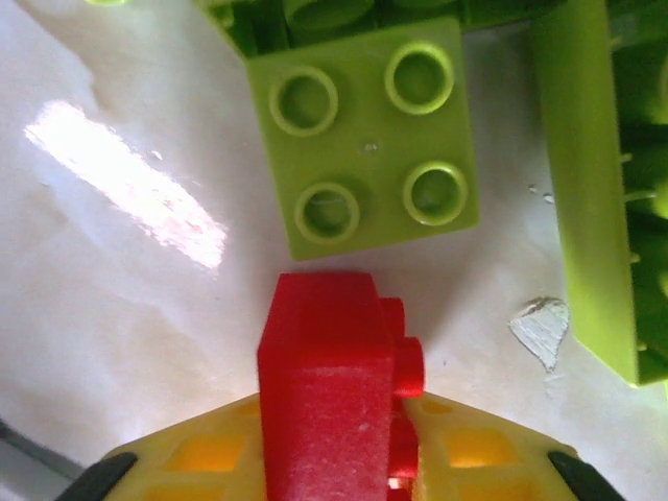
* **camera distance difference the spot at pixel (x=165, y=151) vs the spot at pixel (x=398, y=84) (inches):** 0.9
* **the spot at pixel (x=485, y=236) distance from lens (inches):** 3.4
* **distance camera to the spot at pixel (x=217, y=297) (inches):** 3.5
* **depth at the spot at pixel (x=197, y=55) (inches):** 3.0
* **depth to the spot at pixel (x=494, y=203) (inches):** 3.3
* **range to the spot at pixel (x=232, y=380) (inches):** 3.7
